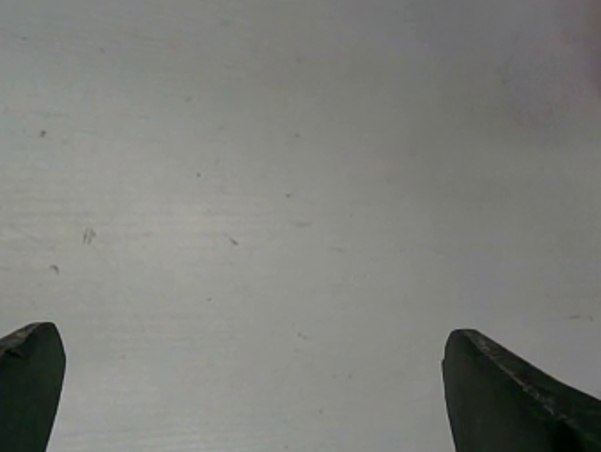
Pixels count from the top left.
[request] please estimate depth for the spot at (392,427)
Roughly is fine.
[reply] The camera sees the spot at (392,427) at a depth of 0.35 m.
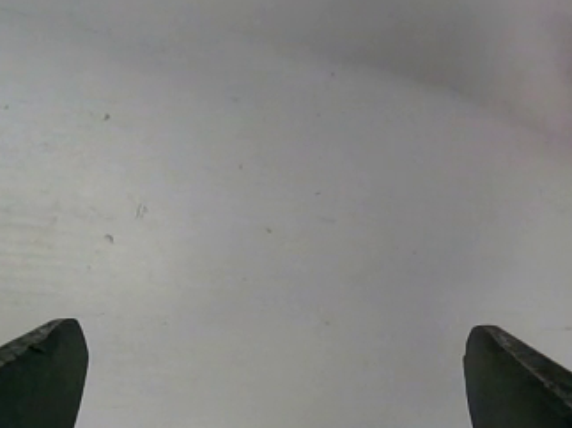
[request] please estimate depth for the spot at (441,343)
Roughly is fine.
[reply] The camera sees the spot at (441,343) at a depth of 0.40 m.
